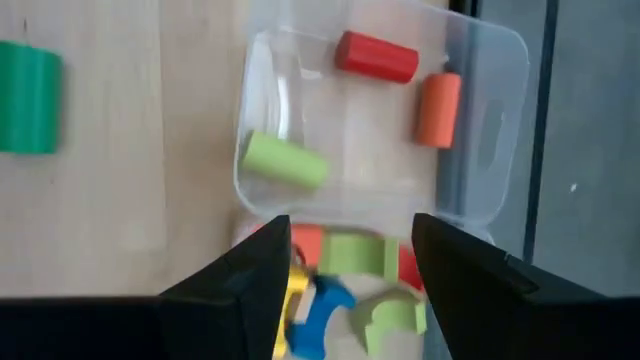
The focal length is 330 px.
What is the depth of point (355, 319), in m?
0.295
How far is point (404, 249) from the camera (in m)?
0.296
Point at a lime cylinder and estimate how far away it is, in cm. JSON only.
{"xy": [276, 159], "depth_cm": 23.1}
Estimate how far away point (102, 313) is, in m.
0.035
